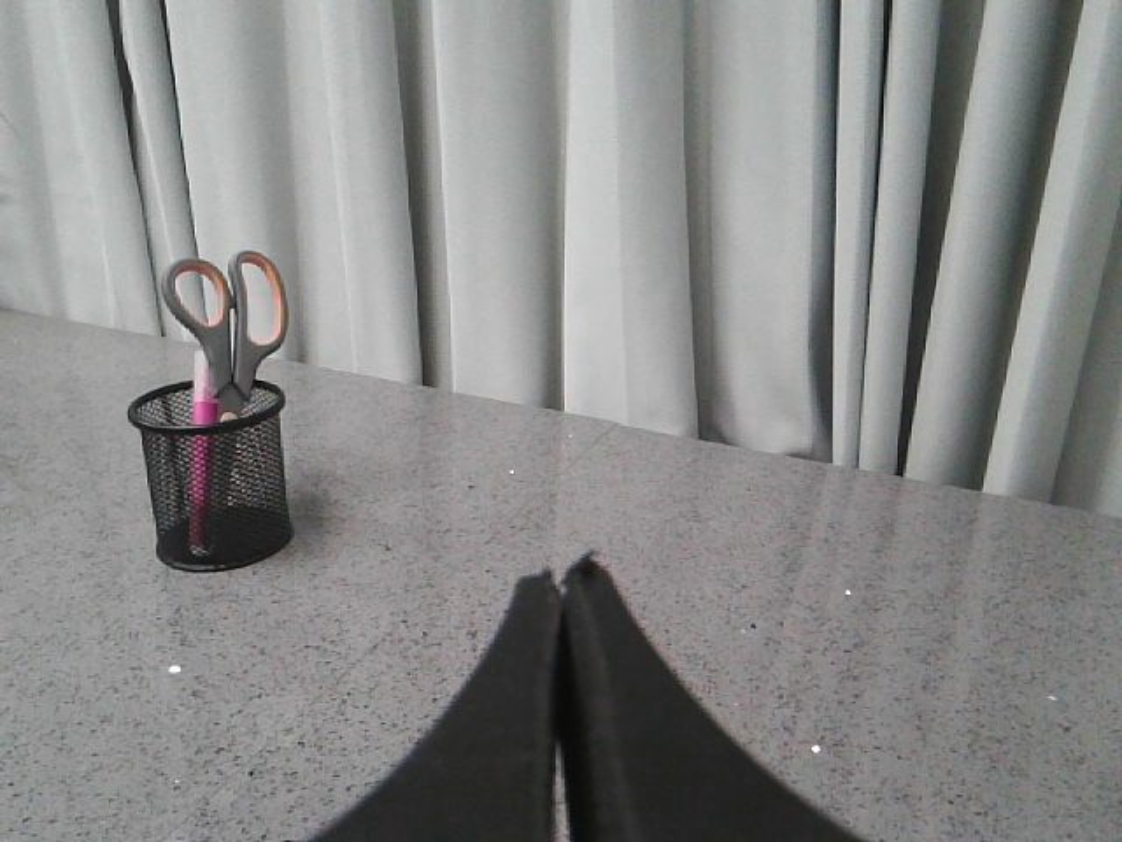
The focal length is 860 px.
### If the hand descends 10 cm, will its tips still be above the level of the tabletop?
Yep.

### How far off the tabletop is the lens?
28.8 cm.

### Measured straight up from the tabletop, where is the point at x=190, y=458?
7.3 cm.

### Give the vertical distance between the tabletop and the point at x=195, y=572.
0.0 cm.

